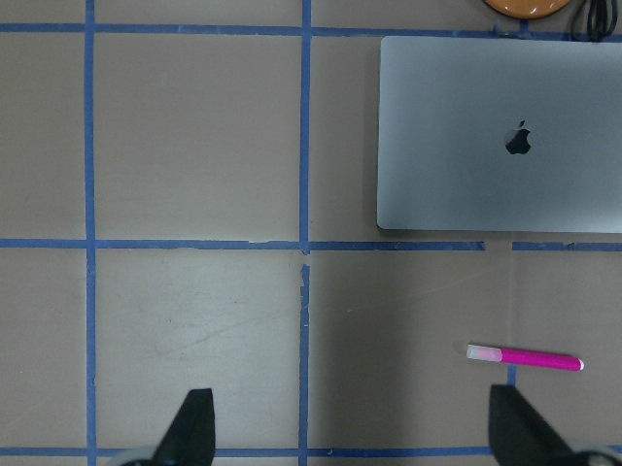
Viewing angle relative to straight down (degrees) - 2°
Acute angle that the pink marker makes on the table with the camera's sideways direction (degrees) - 7°
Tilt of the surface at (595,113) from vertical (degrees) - 89°
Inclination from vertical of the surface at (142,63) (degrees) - 90°
